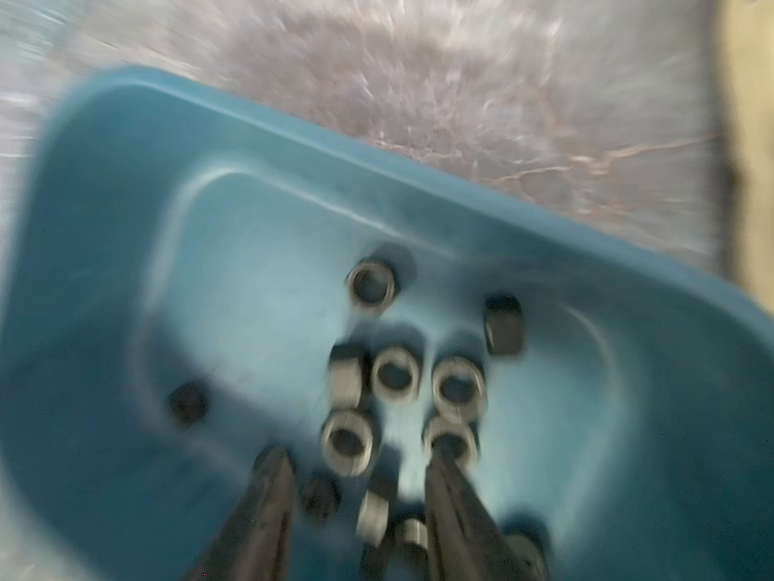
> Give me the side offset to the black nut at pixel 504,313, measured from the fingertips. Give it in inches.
About 2.2 inches right.
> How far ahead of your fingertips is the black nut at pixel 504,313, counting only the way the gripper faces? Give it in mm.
The black nut at pixel 504,313: 49 millimeters.
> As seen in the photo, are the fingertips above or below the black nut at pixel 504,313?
The fingertips appear below the black nut at pixel 504,313 in the photo.
